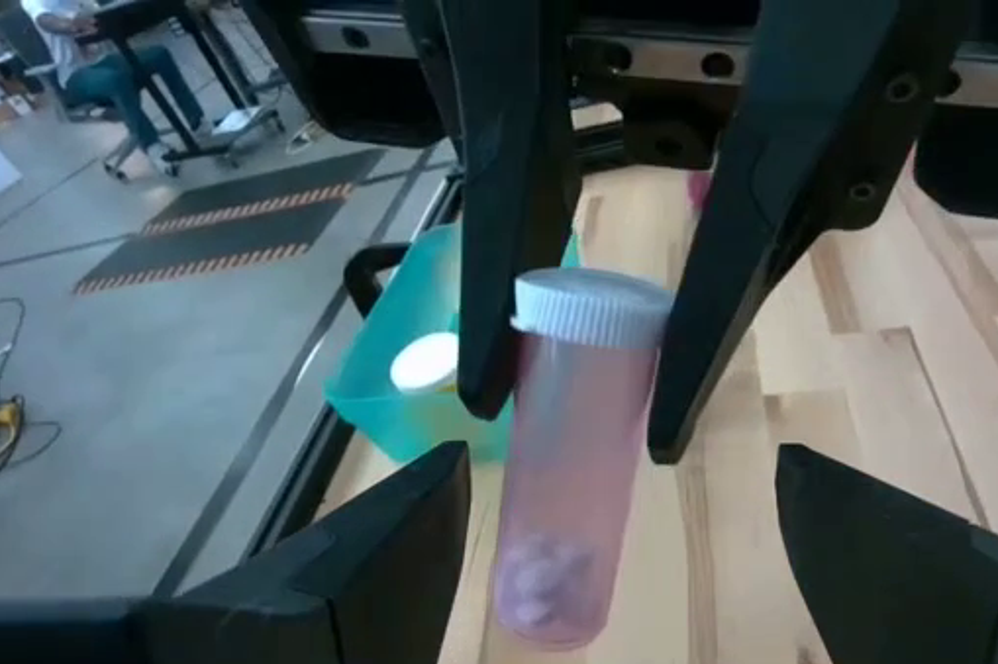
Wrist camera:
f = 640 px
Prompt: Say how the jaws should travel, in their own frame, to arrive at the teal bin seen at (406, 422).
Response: Left by 102 millimetres, down by 103 millimetres and forward by 232 millimetres

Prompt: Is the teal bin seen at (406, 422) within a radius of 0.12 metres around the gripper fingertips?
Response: No

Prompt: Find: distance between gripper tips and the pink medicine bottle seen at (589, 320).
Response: Approx. 33 millimetres

